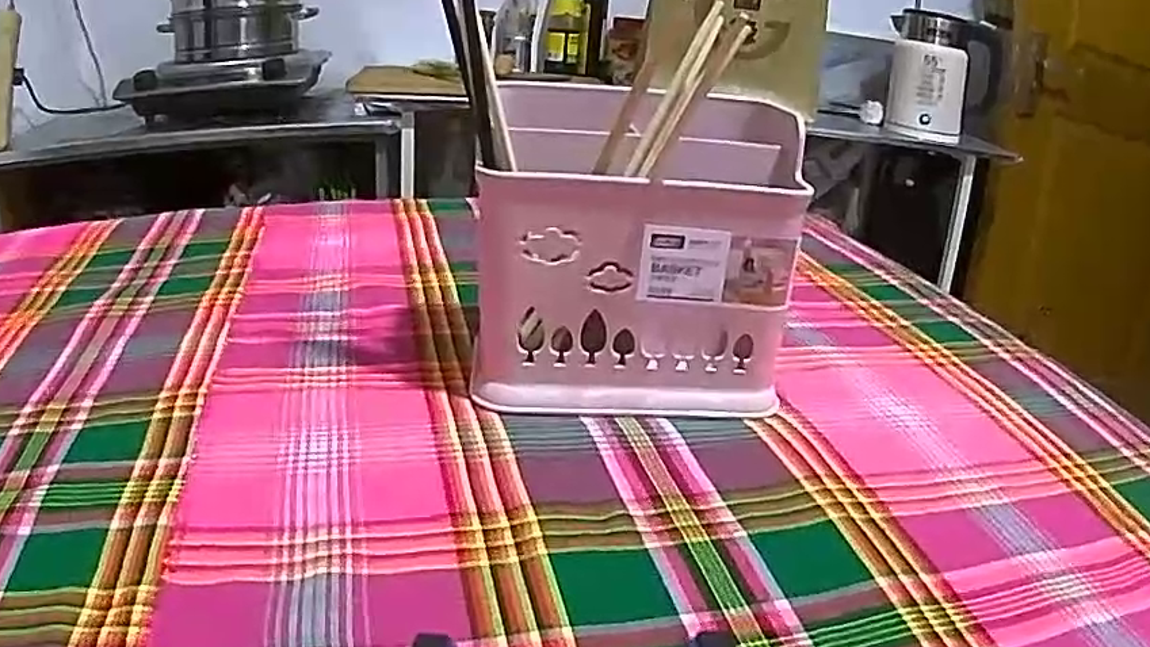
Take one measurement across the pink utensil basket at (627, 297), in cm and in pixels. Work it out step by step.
Physical size ≈ 13.8 cm
Opposite edges: (479, 246), (797, 256)
Size in the image = √((797 - 479)² + (256 - 246)²) = 318 px
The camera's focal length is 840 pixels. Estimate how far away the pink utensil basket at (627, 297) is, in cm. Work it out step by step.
Depth = focal length · physical size / size in the image = 840 · 13.8 / 318 = 36.5 cm
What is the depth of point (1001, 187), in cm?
142.9
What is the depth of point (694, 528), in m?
0.31
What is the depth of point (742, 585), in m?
0.28
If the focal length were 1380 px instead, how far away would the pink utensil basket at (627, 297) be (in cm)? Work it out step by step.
Depth = focal length · physical size / size in the image = 1380 · 13.8 / 318 = 59.9 cm
